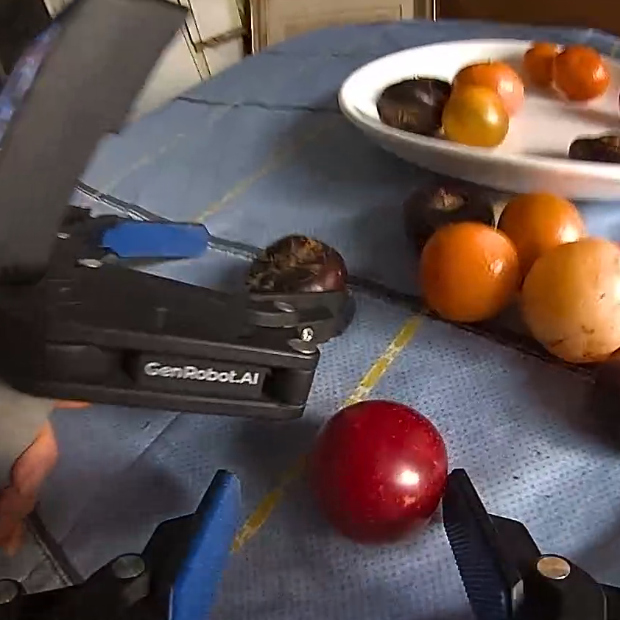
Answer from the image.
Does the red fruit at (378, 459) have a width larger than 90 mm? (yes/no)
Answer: No.
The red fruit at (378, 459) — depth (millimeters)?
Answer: 105 mm.
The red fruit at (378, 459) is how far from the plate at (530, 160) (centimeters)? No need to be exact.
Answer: 14 cm.
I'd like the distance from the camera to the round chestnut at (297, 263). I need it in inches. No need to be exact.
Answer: 7 in.
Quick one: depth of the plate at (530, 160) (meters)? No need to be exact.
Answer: 0.16 m.
